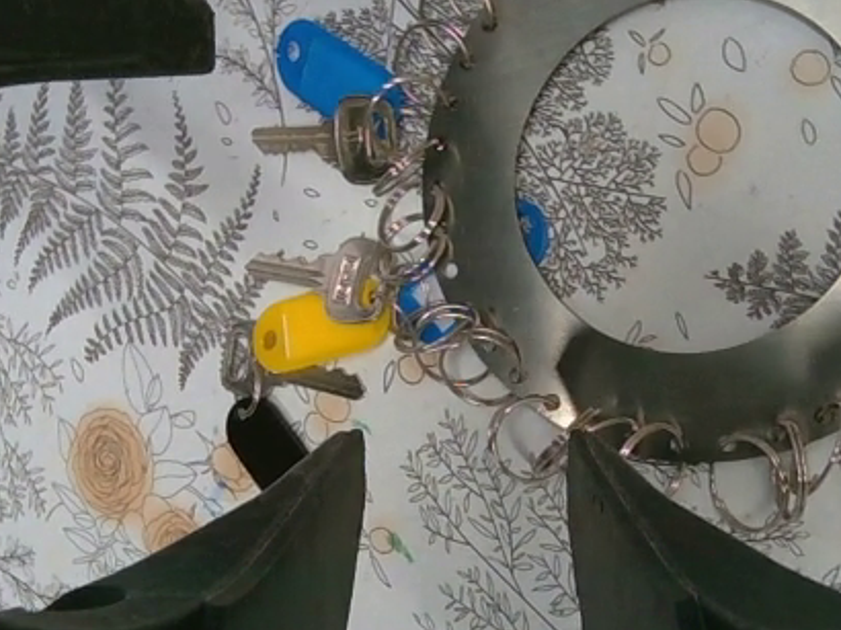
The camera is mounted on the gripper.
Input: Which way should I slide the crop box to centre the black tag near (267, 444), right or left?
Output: left
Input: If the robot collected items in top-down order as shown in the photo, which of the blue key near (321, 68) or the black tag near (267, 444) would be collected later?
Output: the black tag
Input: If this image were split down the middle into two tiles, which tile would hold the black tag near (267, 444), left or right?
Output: left
